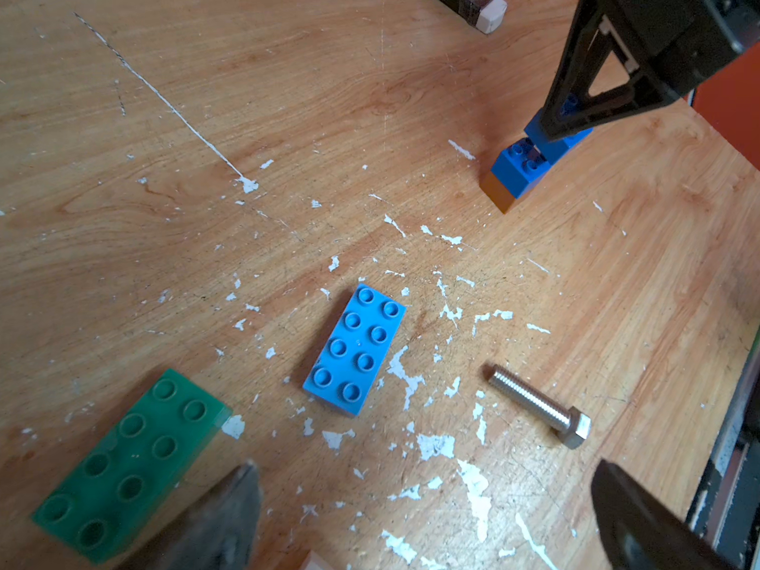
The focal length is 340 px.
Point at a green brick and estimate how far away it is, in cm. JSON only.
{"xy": [105, 499], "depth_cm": 13.3}
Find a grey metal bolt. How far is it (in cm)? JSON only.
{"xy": [571, 422], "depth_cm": 20.5}
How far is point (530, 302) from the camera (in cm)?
25.3
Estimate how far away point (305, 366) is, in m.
0.191
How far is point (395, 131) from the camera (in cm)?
28.1
